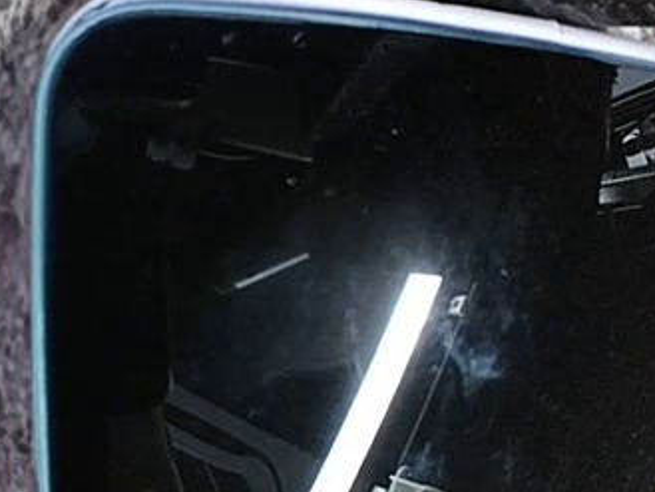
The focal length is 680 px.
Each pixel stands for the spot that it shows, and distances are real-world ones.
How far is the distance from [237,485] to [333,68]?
0.05 meters

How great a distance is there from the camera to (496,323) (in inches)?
3.23

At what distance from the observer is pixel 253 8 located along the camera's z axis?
72 millimetres

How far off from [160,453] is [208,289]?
1.9 cm

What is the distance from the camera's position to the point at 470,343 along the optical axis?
8.1 cm

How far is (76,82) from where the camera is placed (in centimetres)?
6.7

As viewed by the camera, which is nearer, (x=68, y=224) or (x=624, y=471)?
(x=68, y=224)

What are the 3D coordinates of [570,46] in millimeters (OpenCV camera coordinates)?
(33, -26, 84)

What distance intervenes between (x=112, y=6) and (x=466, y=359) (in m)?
0.06

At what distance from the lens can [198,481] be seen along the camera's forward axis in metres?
0.07

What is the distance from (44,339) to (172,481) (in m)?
0.02

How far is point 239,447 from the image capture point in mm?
73

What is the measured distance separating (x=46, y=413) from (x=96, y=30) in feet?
0.14

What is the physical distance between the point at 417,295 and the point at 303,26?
0.03m

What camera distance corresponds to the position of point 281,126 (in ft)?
0.24

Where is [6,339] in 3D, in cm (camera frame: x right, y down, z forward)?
(-4.2, 1.3, 8.3)

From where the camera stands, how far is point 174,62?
7.0cm

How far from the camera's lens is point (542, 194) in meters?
0.08

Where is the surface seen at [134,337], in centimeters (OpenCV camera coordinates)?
(-2.0, 1.0, 7.0)
